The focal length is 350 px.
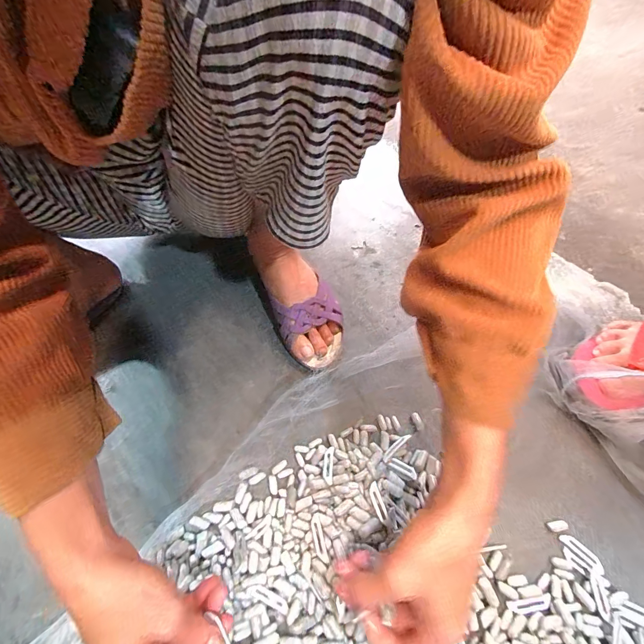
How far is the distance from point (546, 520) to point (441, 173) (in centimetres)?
35.3

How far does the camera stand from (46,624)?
1.025 ft

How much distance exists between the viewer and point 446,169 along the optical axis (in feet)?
0.64

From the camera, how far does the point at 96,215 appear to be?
37.3 centimetres

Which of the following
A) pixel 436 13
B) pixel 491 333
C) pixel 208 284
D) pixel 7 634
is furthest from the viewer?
pixel 208 284

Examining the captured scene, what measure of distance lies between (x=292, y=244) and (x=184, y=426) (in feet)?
0.86

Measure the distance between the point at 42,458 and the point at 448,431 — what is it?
0.27 metres

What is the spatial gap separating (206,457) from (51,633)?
176mm

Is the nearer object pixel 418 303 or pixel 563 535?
pixel 418 303

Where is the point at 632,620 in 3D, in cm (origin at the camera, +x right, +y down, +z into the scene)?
(27.1, 26.0, 30.9)

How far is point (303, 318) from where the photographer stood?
0.44m

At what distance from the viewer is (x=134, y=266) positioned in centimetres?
52.8

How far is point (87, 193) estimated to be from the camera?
0.35 m

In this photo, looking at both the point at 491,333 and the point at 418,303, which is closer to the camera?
the point at 491,333

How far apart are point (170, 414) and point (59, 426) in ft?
0.60

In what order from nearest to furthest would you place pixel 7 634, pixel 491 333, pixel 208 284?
pixel 491 333 < pixel 7 634 < pixel 208 284

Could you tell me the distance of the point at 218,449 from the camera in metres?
0.40

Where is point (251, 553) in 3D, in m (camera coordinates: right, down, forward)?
(-0.065, 0.211, 0.324)

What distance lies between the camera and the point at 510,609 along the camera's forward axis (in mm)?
314

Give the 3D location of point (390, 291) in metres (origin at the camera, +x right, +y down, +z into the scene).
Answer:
(0.095, -0.043, 0.492)

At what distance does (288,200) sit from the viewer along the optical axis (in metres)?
0.25

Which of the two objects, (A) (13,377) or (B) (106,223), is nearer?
(A) (13,377)

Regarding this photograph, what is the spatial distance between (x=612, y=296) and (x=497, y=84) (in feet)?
1.54
